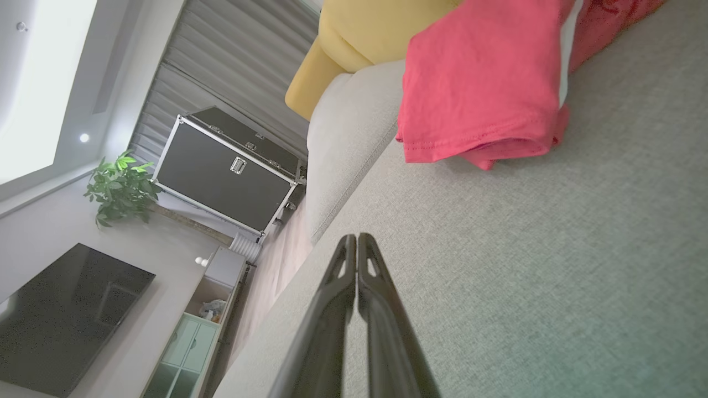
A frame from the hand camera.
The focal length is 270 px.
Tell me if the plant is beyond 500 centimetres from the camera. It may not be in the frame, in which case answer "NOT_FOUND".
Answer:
no
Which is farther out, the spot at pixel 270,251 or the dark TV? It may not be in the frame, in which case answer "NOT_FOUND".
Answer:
spot at pixel 270,251
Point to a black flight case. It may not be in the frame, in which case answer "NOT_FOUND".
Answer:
226,171
